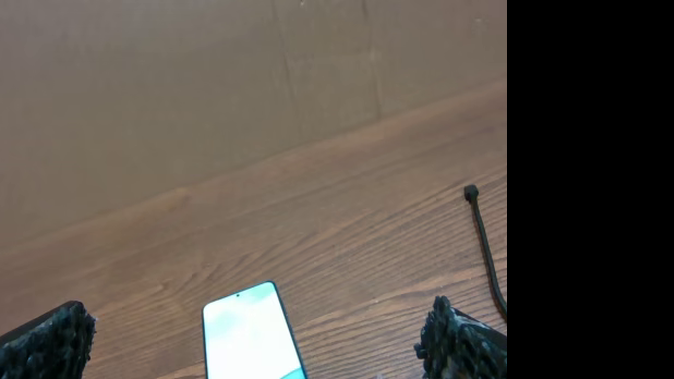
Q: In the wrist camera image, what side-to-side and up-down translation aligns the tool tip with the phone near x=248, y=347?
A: 1.2cm to the left and 16.6cm down, then it's aligned.
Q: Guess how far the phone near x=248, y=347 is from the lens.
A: Approximately 28.9cm.
